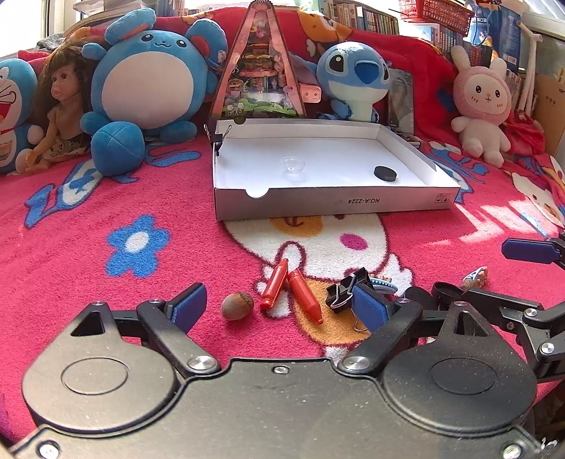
Operator: To grab the black disc, should the gripper move toward the right or left side of the image?
Robot: Right
Operator: Should a planner that only sees the left half of the picture be able to grasp the black disc?
Robot: No
Operator: If someone meant to list the white cardboard box lid and the acorn from left to right but mistakenly went right to left, which would they name first, the white cardboard box lid or the acorn?
Robot: The white cardboard box lid
Operator: Which side of the acorn is the midpoint between the acorn and the white cardboard box lid, right or left?
Robot: Right
